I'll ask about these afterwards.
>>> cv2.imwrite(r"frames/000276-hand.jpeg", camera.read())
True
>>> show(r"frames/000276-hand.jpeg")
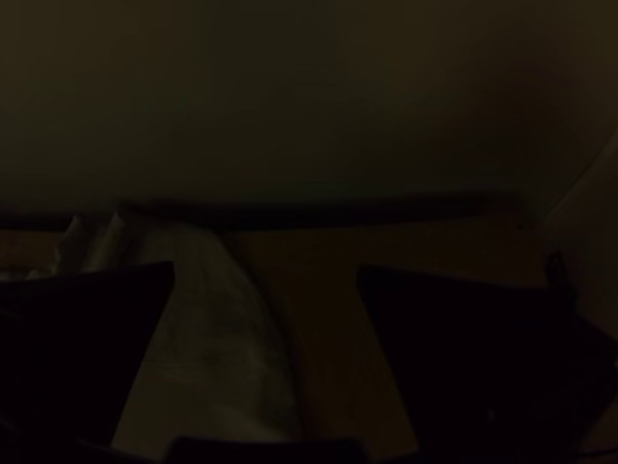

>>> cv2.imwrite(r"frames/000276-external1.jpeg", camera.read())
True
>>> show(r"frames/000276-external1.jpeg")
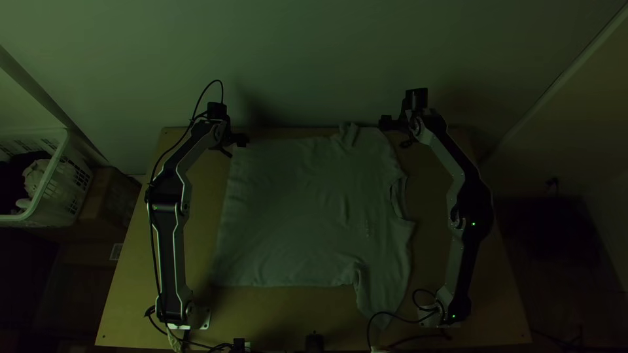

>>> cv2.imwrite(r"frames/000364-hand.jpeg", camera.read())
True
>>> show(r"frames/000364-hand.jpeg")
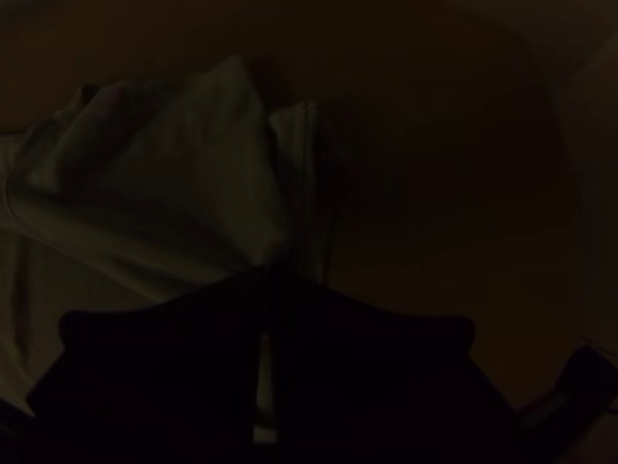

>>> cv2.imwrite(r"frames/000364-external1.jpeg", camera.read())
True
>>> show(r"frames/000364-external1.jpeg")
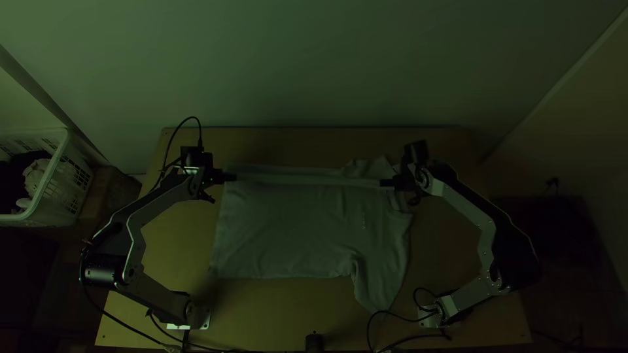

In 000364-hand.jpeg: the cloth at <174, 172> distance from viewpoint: 13 cm.
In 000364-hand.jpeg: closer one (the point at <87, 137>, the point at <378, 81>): The point at <87, 137>.
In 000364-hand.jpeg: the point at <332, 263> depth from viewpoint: 17 cm.
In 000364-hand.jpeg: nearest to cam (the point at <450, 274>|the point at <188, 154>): The point at <188, 154>.
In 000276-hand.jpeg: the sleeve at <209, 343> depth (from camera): 20 cm.
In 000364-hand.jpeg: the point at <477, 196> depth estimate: 19 cm.
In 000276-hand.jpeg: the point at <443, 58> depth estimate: 17 cm.
